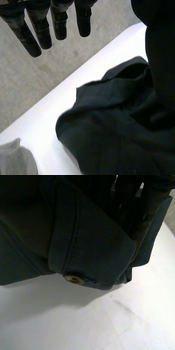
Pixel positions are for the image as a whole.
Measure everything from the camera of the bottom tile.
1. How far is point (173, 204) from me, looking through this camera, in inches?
roughly 23.4 in
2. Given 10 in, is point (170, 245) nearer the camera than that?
no
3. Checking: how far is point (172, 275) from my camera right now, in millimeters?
roughly 435 mm
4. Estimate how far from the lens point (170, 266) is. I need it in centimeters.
roughly 45.4 cm
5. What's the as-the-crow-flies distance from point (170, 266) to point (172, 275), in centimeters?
roughly 3.2 cm
